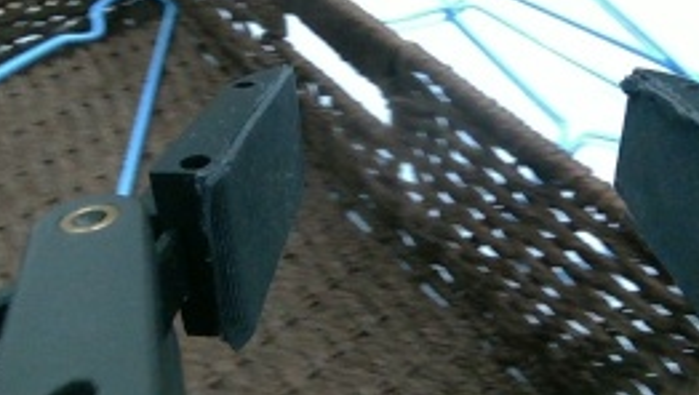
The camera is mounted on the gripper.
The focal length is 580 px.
In the actual world, point <190, 233> is how far from point <449, 132>?
(1) 67 millimeters
(2) 32 millimeters
(3) 141 millimeters
(4) 15 millimeters

(3)

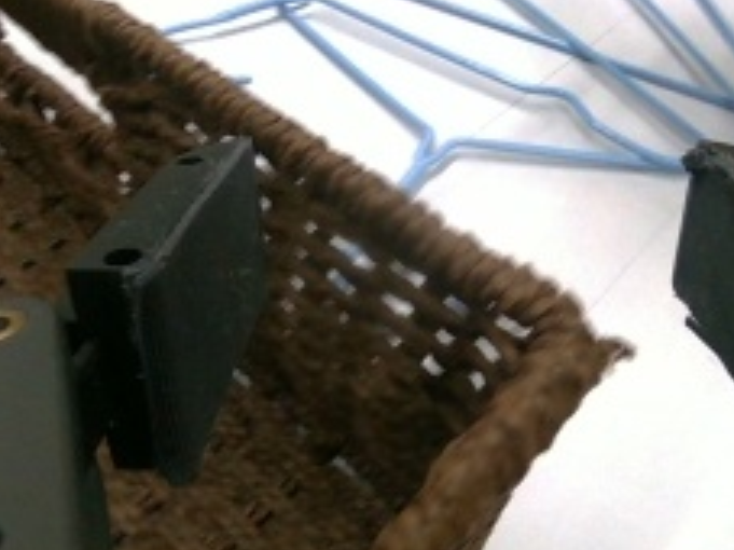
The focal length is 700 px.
In the actual world, point <719, 72> is how far from point <124, 266>?
(1) 757 millimeters
(2) 354 millimeters

(2)

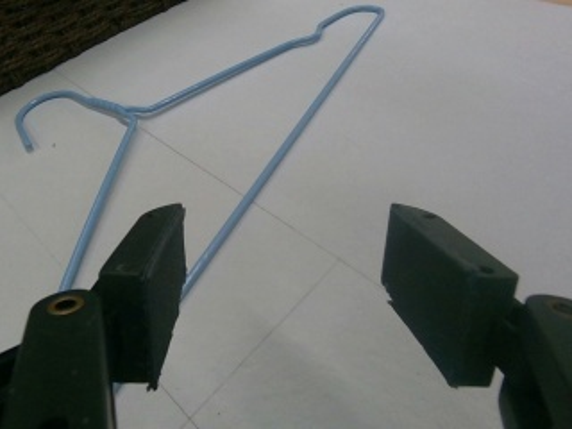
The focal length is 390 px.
In the actual world, point <472, 270> is how far from point <50, 147>?
(1) 258 millimeters
(2) 140 millimeters

(1)

